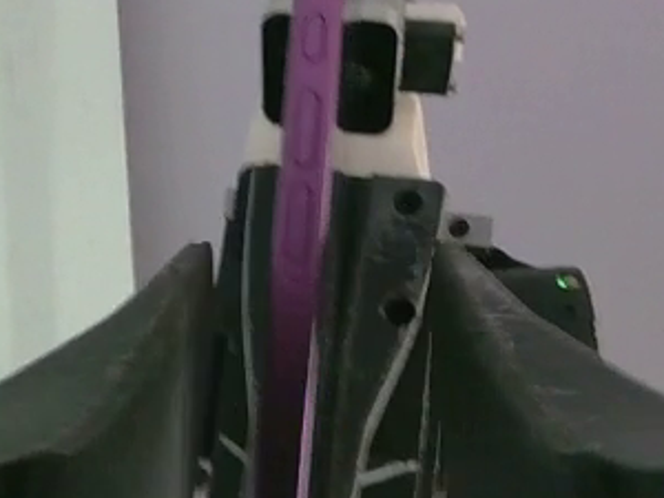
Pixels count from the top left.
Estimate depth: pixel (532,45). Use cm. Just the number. 78.6
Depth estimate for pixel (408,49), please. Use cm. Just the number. 26.0
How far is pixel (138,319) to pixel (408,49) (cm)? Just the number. 17.2
